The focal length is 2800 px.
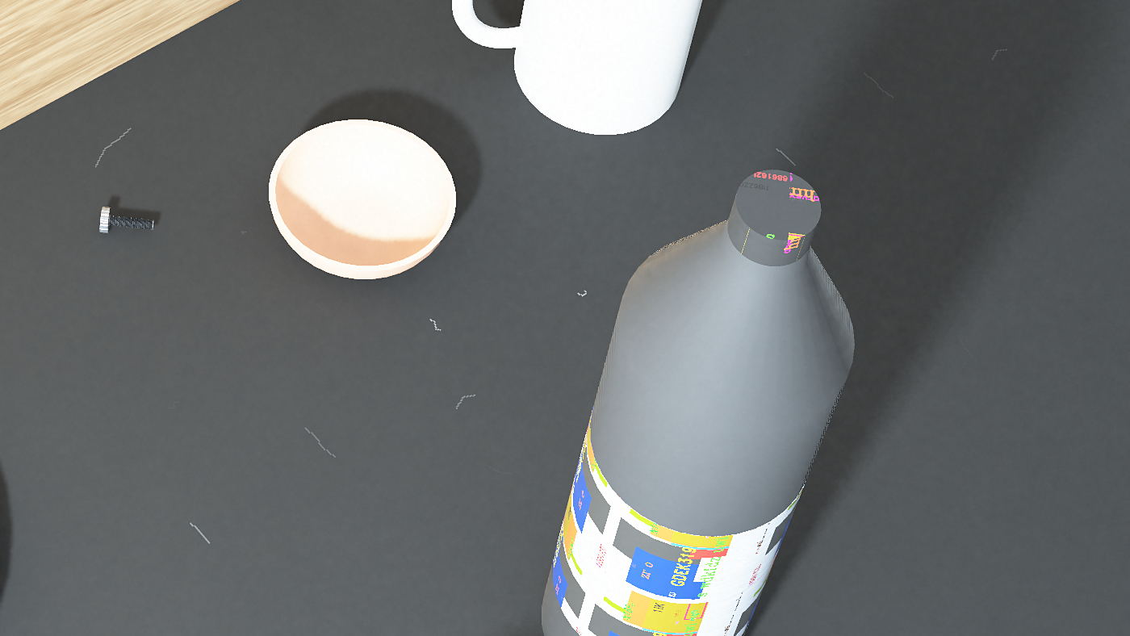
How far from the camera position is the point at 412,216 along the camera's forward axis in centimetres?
131.8

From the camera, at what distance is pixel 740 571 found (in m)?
1.102

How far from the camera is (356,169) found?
1.326m

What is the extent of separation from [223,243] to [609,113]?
0.652 feet

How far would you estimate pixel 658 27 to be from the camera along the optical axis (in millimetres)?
1305

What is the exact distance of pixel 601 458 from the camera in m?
1.074

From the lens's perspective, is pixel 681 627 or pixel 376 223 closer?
pixel 681 627

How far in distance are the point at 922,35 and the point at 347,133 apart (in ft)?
1.024

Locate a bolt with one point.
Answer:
(122, 221)

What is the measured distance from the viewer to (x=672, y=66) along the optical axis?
1345mm

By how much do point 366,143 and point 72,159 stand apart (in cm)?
13.9

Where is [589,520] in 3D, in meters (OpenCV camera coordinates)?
(0.010, 0.080, 1.108)

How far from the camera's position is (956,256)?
135.5 centimetres

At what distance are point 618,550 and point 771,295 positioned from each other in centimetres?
16.4

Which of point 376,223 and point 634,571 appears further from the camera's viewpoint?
point 376,223

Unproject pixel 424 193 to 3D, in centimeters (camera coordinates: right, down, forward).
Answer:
(-6.6, -5.9, 131.8)

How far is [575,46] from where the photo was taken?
1319mm
